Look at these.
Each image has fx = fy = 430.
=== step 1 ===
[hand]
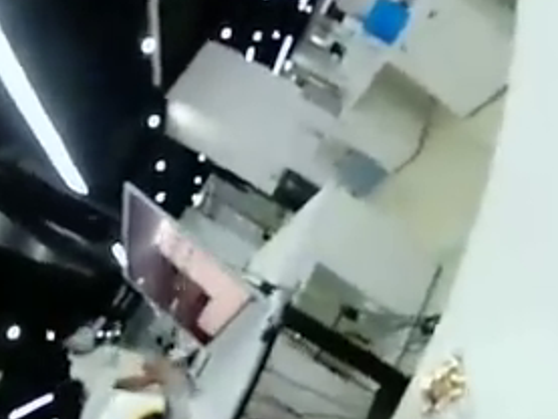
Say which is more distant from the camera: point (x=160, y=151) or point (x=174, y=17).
point (x=160, y=151)
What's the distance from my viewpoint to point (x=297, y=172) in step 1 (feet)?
15.1
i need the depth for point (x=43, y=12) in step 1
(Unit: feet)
7.7
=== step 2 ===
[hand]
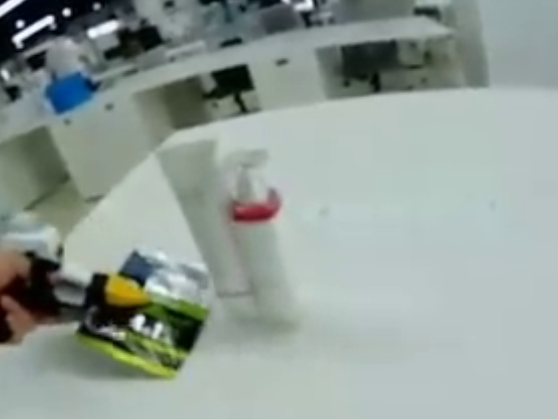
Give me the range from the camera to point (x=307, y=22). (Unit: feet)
13.7
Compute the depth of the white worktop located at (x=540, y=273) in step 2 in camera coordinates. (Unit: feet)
1.2
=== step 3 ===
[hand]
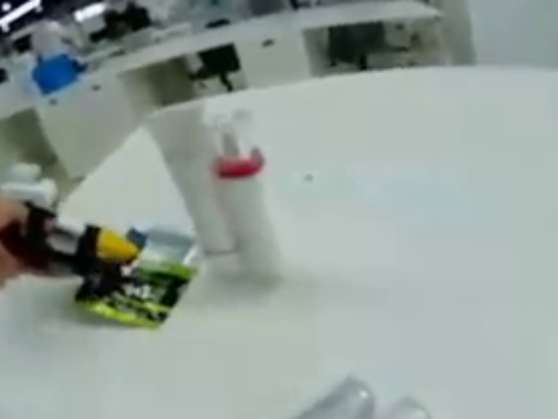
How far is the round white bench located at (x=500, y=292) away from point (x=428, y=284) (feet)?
0.2
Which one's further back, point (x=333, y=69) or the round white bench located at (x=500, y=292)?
point (x=333, y=69)
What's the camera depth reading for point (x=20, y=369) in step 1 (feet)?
13.6
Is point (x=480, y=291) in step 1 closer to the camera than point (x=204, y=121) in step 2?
yes
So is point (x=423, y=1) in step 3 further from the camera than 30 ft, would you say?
no
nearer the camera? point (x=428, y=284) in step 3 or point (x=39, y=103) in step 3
point (x=428, y=284) in step 3
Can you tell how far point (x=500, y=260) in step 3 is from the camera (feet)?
1.2
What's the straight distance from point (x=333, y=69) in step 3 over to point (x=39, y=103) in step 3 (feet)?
7.2
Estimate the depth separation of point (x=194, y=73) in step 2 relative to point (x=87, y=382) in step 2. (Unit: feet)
7.1
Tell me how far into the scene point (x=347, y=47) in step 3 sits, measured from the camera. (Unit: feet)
10.0
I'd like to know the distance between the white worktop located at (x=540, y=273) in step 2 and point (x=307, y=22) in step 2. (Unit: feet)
14.1
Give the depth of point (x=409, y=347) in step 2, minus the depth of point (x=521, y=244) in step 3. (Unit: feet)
-0.2
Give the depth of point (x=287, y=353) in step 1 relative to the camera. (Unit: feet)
5.4
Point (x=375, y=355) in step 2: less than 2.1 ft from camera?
yes
